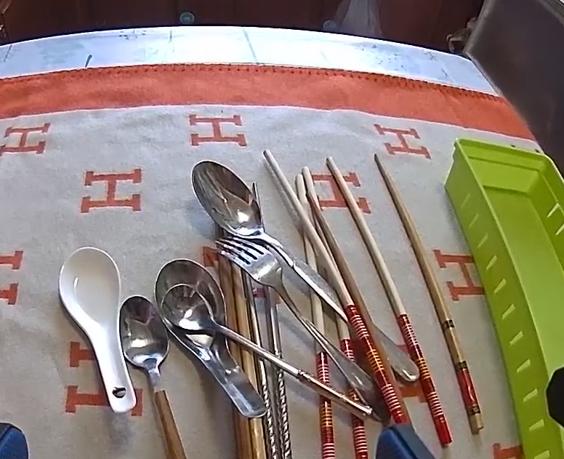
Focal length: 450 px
From the look of it, point 418,396 is 10.2 inches from the camera.
Taking depth into account, point 394,458 and point 186,362 are 6.9 inches apart.
Looking at point 394,458 and point 349,158, the camera sits closer to point 394,458.
Along the depth axis, point 122,195 lies beyond point 131,372 by 3.3 inches.
